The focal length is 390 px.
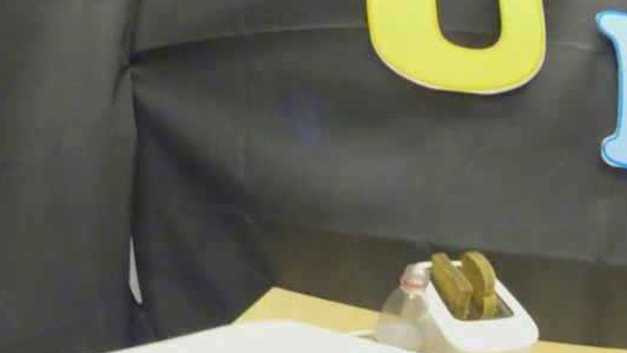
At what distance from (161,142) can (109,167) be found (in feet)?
0.376

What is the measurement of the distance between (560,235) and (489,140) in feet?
0.628

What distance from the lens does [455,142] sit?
0.513 metres

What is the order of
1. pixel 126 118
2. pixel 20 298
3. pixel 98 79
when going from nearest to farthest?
pixel 20 298, pixel 98 79, pixel 126 118

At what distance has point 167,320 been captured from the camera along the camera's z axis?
2.463 feet

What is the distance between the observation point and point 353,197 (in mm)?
571

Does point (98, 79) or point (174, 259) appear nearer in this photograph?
point (98, 79)

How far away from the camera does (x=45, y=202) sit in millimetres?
498

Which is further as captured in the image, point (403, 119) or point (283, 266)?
point (283, 266)

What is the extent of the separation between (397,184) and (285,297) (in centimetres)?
29.0

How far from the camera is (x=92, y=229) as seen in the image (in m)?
0.588

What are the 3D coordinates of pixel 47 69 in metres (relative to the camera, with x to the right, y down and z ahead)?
(-0.417, -0.213, 0.485)

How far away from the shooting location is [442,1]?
18.82 inches

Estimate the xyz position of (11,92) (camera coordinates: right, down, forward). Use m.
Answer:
(-0.439, -0.162, 0.426)

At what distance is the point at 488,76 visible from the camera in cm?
47.5

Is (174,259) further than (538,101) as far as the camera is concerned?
Yes

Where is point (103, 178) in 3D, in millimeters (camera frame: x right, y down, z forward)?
(-376, -4, 612)

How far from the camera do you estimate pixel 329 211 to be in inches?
23.09

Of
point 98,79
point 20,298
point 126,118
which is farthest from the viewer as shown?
point 126,118

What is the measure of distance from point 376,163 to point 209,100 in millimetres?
313

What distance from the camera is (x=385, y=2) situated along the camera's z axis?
1.609ft

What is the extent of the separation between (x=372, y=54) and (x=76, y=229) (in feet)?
1.903

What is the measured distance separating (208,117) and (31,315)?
494mm
